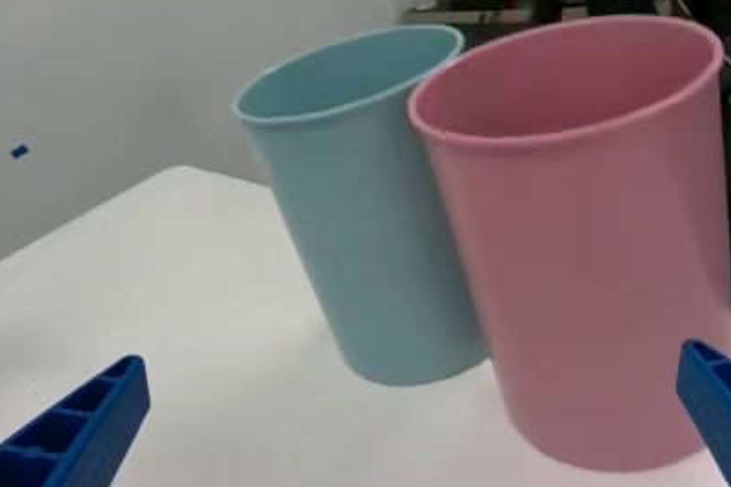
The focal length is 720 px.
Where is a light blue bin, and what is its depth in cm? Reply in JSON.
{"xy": [362, 208], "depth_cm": 44.8}
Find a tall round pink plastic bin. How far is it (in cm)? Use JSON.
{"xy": [588, 204], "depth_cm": 32.5}
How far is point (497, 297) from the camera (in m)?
0.385
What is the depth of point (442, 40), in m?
0.518
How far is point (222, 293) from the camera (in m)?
0.704
